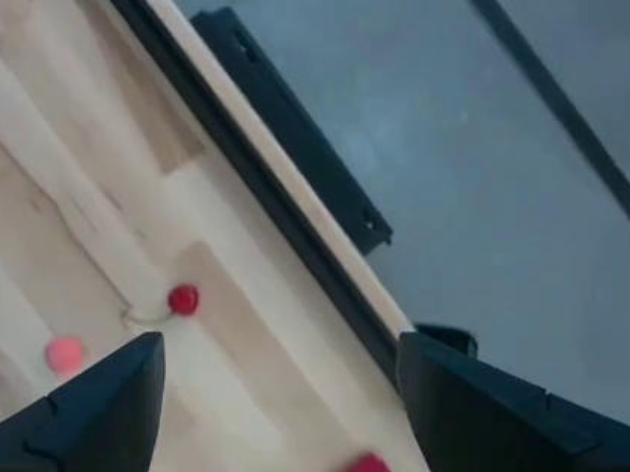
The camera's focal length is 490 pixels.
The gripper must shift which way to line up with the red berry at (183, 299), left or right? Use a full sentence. The red berry at (183, 299) lies to the gripper's left.
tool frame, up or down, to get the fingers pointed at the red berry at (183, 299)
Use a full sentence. To aim directly at the red berry at (183, 299), the end effector must shift, in its own frame, down.
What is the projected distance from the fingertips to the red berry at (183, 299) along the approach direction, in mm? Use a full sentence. Only counting the approach direction, the red berry at (183, 299) is forward of the fingertip plane by 240 millimetres.
